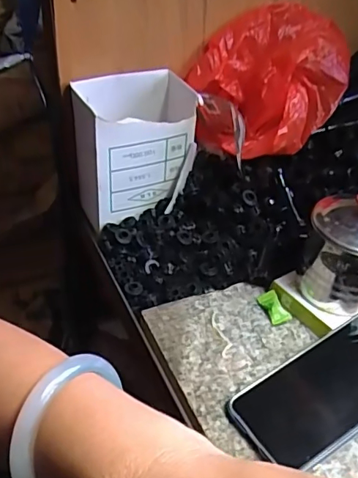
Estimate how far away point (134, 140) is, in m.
0.518
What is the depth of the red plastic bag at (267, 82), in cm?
56.7
